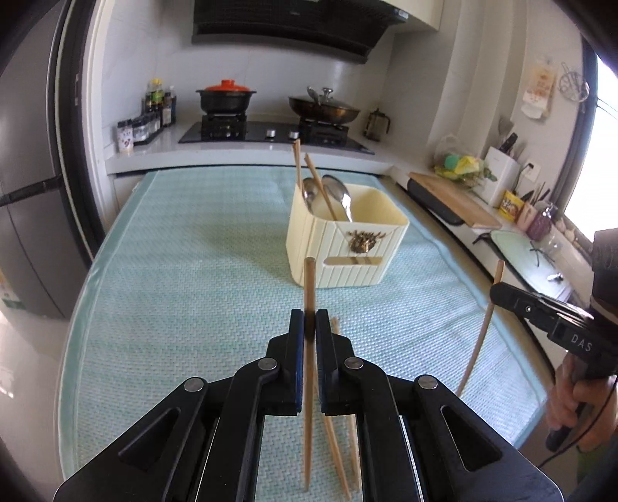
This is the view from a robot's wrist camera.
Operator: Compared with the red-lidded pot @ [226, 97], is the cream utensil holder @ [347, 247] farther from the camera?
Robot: no
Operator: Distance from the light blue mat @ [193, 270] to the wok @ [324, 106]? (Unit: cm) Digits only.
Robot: 77.4
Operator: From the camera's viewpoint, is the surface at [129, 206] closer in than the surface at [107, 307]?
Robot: no
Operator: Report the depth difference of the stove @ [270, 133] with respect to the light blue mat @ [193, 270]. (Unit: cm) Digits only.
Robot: 42.1
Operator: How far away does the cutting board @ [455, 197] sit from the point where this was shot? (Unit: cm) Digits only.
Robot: 64.8
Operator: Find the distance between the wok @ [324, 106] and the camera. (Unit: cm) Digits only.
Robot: 78.2
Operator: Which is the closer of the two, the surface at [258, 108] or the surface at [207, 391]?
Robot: surface at [207, 391]
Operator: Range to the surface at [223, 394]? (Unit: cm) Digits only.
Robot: 6.7
